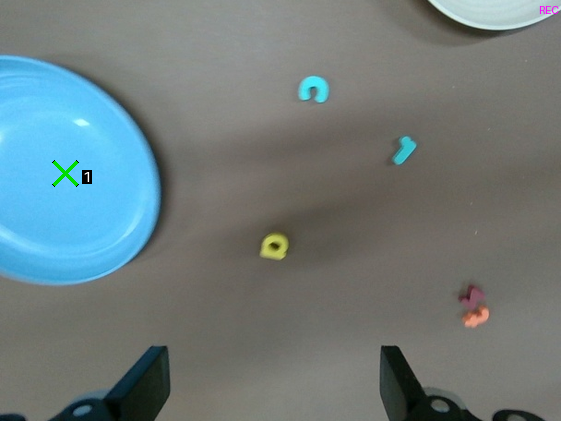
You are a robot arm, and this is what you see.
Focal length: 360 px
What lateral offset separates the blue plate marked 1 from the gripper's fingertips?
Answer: Relative to the jaws, the side-to-side position of the blue plate marked 1 is 0.199 m to the left.
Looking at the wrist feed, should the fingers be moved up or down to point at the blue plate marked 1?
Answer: In the camera picture, the jaws need to travel toward the blue plate marked 1 by going up.
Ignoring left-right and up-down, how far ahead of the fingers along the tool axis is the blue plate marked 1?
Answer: In the gripper's forward direction, the gap from the tips to the blue plate marked 1 measures 0.161 m.
